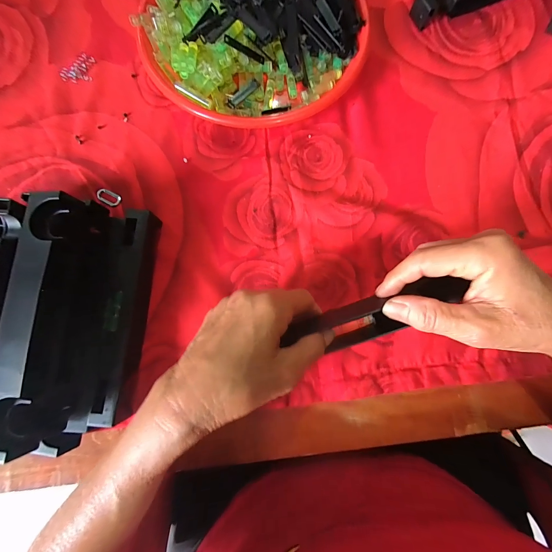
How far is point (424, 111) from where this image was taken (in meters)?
0.310

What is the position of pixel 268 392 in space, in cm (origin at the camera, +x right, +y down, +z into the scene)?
(-0.5, 7.5, 17.3)

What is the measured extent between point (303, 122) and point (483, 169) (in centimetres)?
21.1

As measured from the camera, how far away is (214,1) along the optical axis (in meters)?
0.276

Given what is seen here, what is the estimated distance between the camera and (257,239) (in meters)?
0.285

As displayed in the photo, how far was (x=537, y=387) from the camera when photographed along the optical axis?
26.1 centimetres

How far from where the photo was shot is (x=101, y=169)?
0.295 metres

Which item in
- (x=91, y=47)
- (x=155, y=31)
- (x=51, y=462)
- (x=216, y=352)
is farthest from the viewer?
(x=91, y=47)

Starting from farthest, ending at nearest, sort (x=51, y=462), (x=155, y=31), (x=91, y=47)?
(x=91, y=47) → (x=155, y=31) → (x=51, y=462)

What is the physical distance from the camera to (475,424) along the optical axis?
0.260m

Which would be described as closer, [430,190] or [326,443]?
[326,443]

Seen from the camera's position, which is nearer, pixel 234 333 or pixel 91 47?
pixel 234 333

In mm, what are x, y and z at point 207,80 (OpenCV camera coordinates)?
(-74, -210, 289)

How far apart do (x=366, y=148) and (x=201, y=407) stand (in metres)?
0.305

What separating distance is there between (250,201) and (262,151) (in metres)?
0.061

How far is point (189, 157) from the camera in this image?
0.301 metres

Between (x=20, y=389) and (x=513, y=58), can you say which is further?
(x=513, y=58)

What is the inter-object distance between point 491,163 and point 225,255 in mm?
315

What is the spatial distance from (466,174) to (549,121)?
0.121 m

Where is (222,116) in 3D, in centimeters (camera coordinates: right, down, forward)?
(-5.7, -17.0, 28.7)

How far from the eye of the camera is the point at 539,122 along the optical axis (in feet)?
1.021

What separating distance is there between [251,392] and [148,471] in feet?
0.243

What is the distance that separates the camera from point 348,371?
0.855ft
